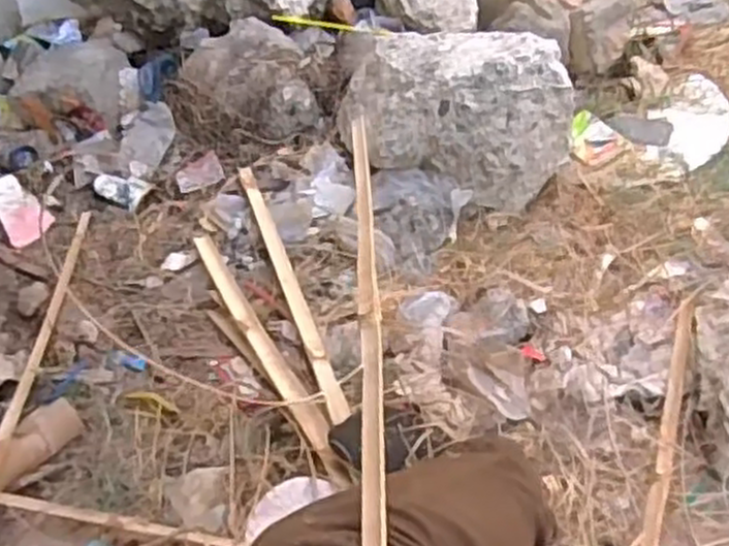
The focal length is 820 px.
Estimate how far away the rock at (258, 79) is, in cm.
139.3
